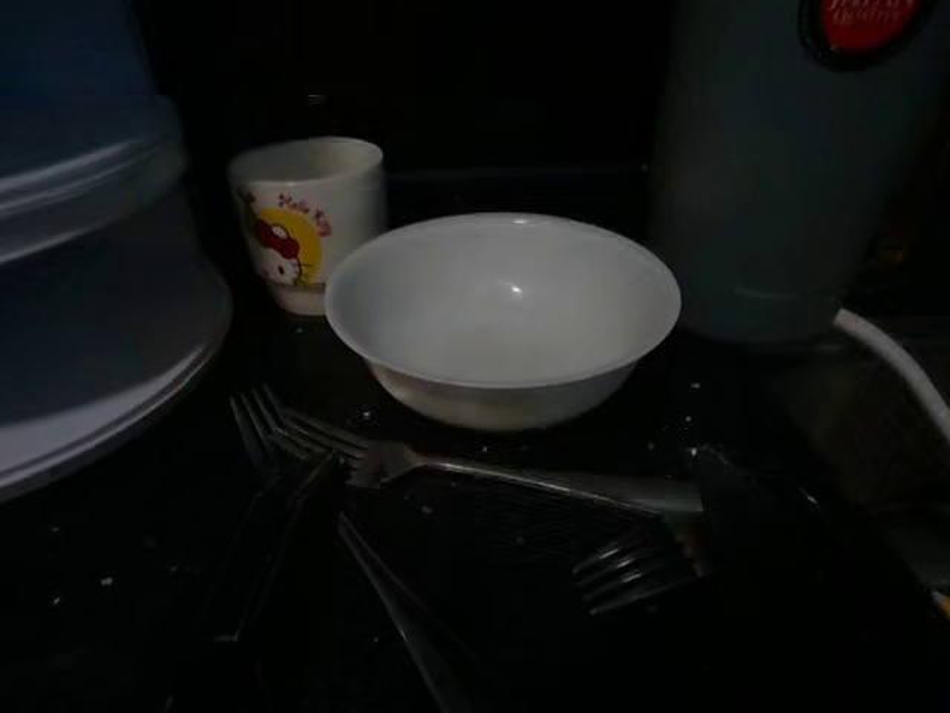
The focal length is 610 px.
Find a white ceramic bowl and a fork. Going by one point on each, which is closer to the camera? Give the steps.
White ceramic bowl: pixel (493, 320), depth: about 31.6 cm
Fork: pixel (377, 461), depth: about 25.2 cm
Compare the depths: 25.2 < 31.6
Answer: fork
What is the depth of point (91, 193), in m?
0.22
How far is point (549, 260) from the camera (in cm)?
31.9
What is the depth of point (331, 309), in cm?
25.4
